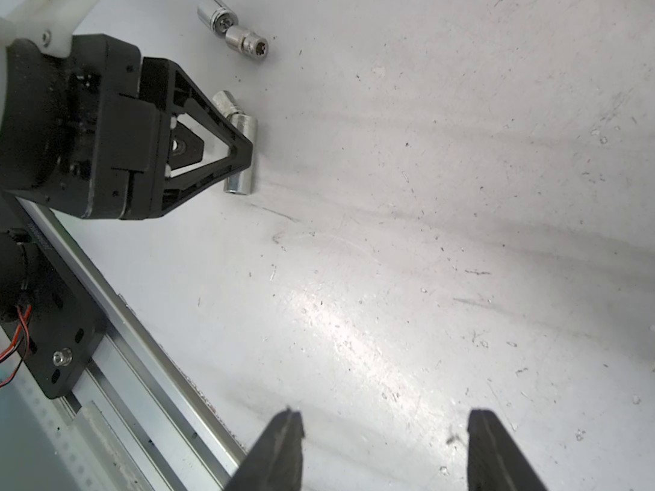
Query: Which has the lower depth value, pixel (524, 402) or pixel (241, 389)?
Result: pixel (524, 402)
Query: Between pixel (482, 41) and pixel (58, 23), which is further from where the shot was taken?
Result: pixel (482, 41)
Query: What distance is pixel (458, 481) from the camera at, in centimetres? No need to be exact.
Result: around 21cm
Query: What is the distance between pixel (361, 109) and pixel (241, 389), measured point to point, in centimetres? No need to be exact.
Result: around 18cm
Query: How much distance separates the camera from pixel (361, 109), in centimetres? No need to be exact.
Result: around 24cm
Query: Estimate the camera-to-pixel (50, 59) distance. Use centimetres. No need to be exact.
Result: around 17cm
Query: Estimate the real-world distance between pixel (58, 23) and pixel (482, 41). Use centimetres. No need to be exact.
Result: around 20cm
